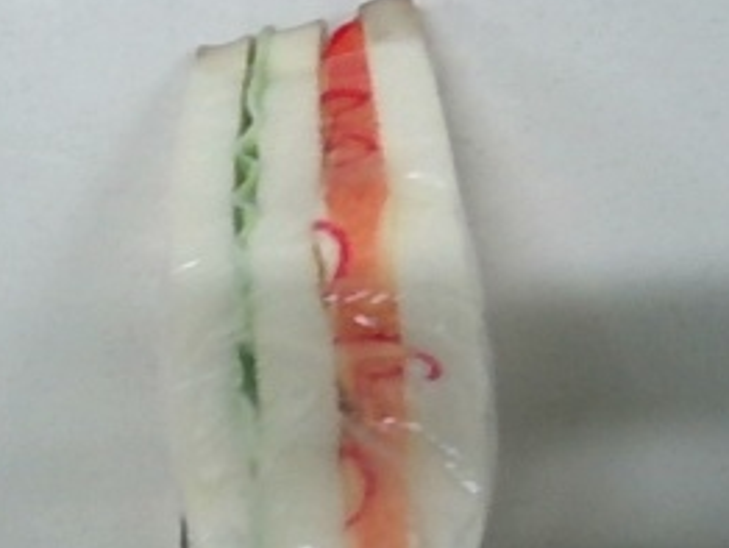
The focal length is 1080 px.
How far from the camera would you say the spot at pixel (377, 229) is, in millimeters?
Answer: Around 162 millimeters.
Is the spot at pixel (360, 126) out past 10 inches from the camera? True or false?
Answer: False.
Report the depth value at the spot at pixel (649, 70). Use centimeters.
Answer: Around 22.7 centimeters.
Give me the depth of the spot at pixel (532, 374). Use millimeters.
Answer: Around 236 millimeters.
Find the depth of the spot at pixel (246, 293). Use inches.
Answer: Around 6.3 inches.
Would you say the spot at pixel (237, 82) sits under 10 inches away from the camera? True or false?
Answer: True.
